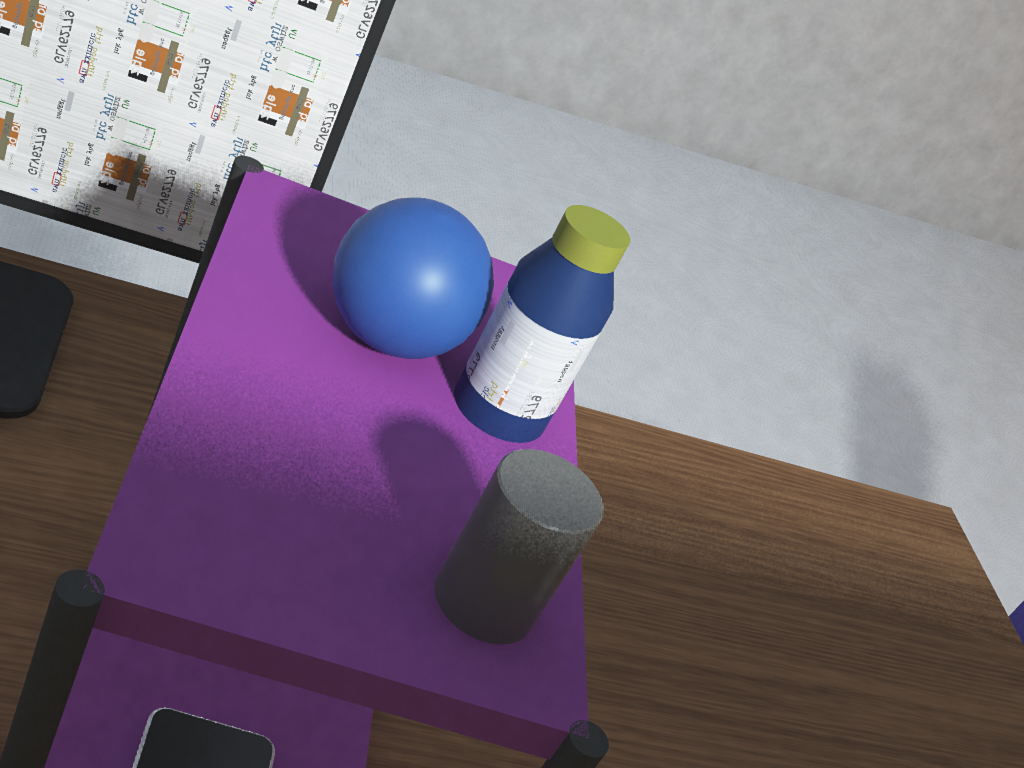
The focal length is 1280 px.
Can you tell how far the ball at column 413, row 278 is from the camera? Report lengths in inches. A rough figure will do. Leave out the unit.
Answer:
21
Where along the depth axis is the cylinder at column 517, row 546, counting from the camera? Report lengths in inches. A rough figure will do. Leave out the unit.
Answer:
17
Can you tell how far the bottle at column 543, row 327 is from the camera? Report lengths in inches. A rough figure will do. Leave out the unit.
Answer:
21
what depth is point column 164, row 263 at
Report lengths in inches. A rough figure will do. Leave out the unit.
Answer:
86
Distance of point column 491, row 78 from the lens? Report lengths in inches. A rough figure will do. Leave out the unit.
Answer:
131
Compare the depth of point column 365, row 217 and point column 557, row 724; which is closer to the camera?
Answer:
point column 557, row 724
